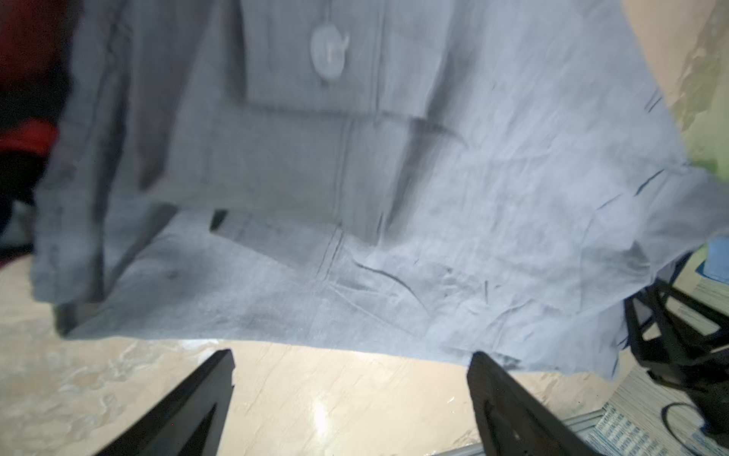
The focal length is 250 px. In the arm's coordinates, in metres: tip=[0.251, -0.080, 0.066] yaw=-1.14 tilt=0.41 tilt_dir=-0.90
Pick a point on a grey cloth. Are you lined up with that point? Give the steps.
Grey cloth: at (454, 197)
Going straight down, the gripper lands at: (310, 286)
Offset right in the image ≈ 0.082 m
Offset up in the image ≈ 0.042 m
Image right, in the arm's axes = (cos(yaw), sin(yaw)) = (cos(-1.14), sin(-1.14)) = (0.418, -0.909)
Image up, in the arm's axes = (-sin(yaw), cos(yaw)) = (0.909, 0.418)
Move = offset right × image right + offset up × image up = 0.082 × (0.418, -0.909) + 0.042 × (0.909, 0.418) = (0.072, -0.057) m
Target = tip + move = (0.251, -0.080) + (0.072, -0.057) = (0.323, -0.137) m
Length of the move = √(0.072² + (-0.057)²) = 0.092 m
Lined up (within 0.02 m)? 0.092 ≥ 0.02, so no
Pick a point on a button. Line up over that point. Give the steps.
Button: at (330, 45)
Going straight down, the gripper lands at: (310, 286)
Offset right in the image ≈ 0.013 m
Offset up in the image ≈ 0.105 m
Image right, in the arm's axes = (cos(yaw), sin(yaw)) = (cos(-1.14), sin(-1.14)) = (0.418, -0.909)
Image up, in the arm's axes = (-sin(yaw), cos(yaw)) = (0.909, 0.418)
Move = offset right × image right + offset up × image up = 0.013 × (0.418, -0.909) + 0.105 × (0.909, 0.418) = (0.101, 0.032) m
Target = tip + move = (0.251, -0.080) + (0.101, 0.032) = (0.352, -0.048) m
Length of the move = √(0.101² + 0.032²) = 0.106 m
Lined up before the move (within 0.02 m)? 0.106 ≥ 0.02, so no
